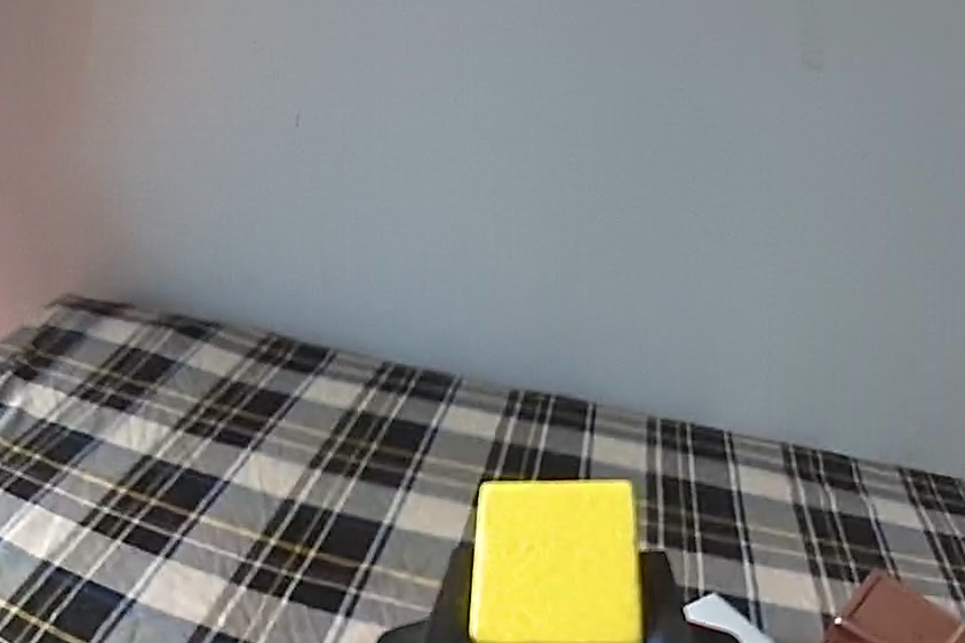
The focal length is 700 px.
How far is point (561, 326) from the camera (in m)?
0.36
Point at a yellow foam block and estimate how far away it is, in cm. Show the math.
Location: (555, 587)
Opposite edges: (471, 587), (638, 587)
Apparent size = 638 - 471 = 167 px
Physical size ≈ 2.5 cm
Distance from the camera = focal length × physical size / apparent size = 700 × 2.5 / 167 = 10.5 cm
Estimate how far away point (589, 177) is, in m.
0.33
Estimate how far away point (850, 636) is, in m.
0.21
